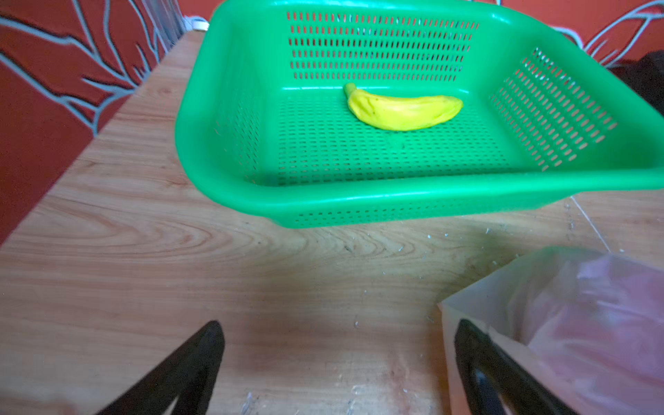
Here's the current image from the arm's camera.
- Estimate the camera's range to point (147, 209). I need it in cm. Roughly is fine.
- It's roughly 22 centimeters from the lens.
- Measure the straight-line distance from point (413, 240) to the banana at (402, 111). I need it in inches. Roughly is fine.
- That's roughly 6 inches.
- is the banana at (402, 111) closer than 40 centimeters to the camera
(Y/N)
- Y.
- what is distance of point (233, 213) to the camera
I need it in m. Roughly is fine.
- Roughly 0.22 meters from the viewpoint.
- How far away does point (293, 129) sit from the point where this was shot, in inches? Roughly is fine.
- Around 11 inches.
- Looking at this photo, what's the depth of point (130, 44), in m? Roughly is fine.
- Estimated at 0.34 meters.
